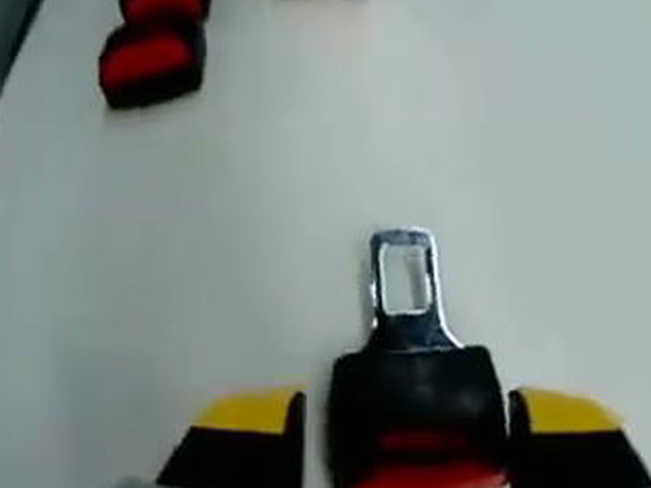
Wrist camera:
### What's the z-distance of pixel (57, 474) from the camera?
Approximately 13 centimeters.

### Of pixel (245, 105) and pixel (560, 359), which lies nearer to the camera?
Pixel (560, 359).

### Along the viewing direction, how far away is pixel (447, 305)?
Approximately 15 centimeters.

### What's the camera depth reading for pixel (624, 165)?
Approximately 17 centimeters.

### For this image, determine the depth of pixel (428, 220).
Approximately 16 centimeters.

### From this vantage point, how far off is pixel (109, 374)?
Approximately 15 centimeters.

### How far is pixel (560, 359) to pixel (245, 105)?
Approximately 17 centimeters.

